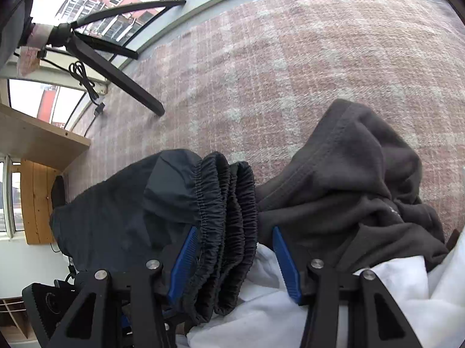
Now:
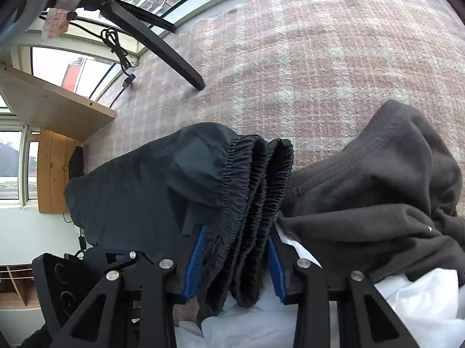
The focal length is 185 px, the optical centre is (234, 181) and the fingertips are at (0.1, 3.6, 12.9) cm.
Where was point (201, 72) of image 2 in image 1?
[161, 98]
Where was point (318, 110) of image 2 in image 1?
[263, 123]
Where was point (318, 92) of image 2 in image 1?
[263, 105]
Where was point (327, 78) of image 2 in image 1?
[270, 90]
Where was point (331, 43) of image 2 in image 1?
[274, 56]
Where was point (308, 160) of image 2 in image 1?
[258, 171]
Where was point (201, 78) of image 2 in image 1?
[160, 104]
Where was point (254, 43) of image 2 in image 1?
[205, 66]
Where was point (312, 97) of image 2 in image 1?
[257, 111]
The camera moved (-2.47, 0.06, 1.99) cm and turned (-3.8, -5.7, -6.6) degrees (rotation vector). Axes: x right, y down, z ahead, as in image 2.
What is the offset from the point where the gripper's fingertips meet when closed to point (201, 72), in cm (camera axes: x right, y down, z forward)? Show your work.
Same point in image 1: (161, 98)
Lens distortion: too large to triangulate
Estimated depth: about 22.2 cm
Right of the camera: about -4.5 cm
Down from the camera: about -15.2 cm
Offset = (right, down, depth) - fingertips = (-4.5, -15.2, 22.2) - (0.1, 3.6, 12.9) = (-4.6, -18.8, 9.3) cm
Would the fingertips close on that exact spot? no
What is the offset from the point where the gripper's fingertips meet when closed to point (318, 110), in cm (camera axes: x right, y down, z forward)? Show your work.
Same point in image 1: (263, 123)
Lens distortion: too large to triangulate
Estimated depth: about 15.1 cm
Right of the camera: about 7.9 cm
Down from the camera: about -6.6 cm
Offset = (right, down, depth) - fingertips = (7.9, -6.6, 15.1) - (0.1, 3.6, 12.9) = (7.8, -10.2, 2.2) cm
Would the fingertips close on that exact spot? no
